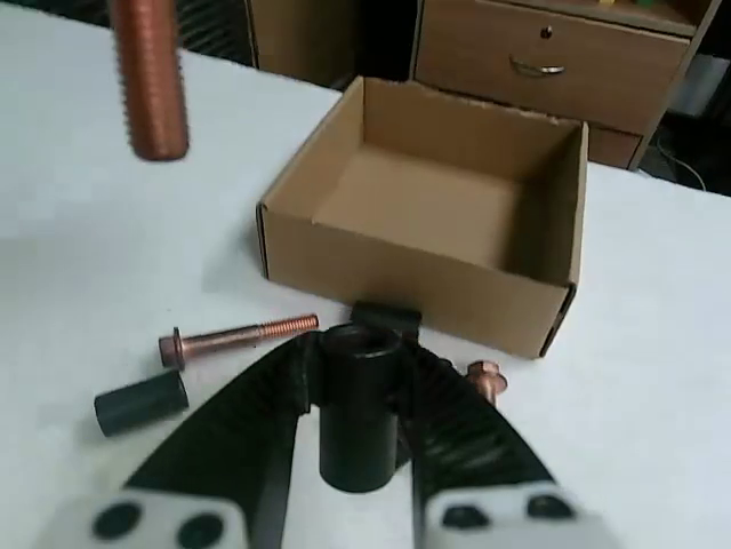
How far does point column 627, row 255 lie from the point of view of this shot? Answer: about 32.1 cm
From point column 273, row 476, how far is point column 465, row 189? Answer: about 29.1 cm
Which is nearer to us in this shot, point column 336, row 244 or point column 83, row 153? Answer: point column 336, row 244
